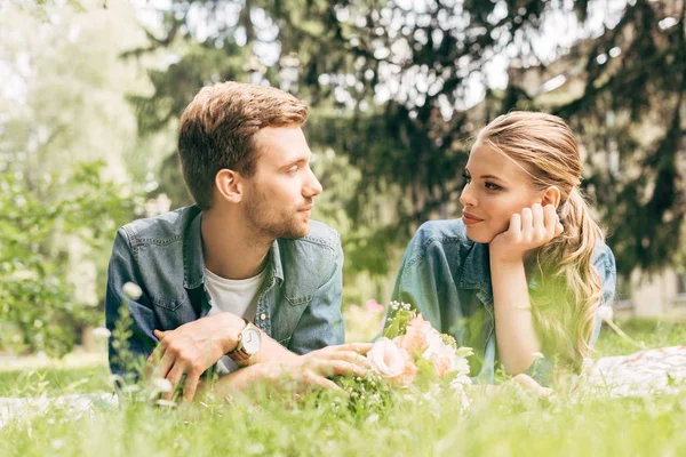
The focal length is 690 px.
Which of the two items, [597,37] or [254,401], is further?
[597,37]

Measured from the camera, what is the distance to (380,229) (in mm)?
9539

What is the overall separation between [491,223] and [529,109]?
18.5 ft

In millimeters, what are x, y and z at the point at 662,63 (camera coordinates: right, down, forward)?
(3645, -1884, 7863)

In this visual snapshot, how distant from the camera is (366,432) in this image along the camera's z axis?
5.95 feet

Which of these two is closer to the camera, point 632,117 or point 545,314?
point 545,314

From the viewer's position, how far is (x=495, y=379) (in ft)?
9.04

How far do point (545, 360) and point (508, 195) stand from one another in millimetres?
732

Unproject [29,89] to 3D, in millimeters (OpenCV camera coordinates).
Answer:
(-9119, -4036, 20031)

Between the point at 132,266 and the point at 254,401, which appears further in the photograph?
the point at 132,266

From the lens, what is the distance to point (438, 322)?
3.16 metres

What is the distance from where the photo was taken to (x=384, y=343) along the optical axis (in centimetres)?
231

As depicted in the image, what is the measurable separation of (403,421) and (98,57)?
66.0 ft

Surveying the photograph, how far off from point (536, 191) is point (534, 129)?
28cm

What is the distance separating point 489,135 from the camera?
314cm

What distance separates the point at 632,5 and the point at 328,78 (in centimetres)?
399

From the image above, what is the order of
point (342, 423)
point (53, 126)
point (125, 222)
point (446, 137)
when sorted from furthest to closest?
point (53, 126)
point (446, 137)
point (125, 222)
point (342, 423)

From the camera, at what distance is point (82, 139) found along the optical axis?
19.9 metres

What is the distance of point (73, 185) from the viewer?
6.75 m

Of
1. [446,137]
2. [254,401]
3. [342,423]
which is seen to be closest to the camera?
[342,423]

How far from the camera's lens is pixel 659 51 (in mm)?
7902

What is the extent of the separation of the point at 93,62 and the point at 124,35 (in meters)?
1.17

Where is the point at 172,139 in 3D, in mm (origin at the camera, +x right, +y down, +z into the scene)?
(-4788, -2482, 19312)
